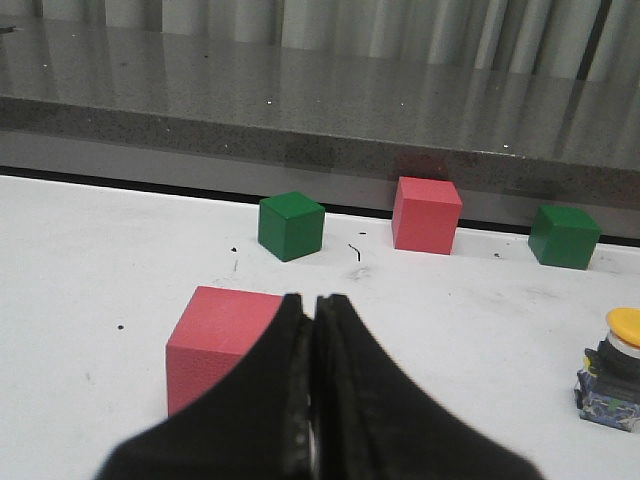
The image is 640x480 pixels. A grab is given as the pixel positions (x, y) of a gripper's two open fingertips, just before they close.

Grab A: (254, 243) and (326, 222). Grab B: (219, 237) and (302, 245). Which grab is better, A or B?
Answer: A

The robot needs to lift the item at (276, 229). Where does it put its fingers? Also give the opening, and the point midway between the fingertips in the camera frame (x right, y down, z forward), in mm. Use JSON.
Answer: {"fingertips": [[250, 227], [329, 234]], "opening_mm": 80, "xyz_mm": [-31, 13, 493]}

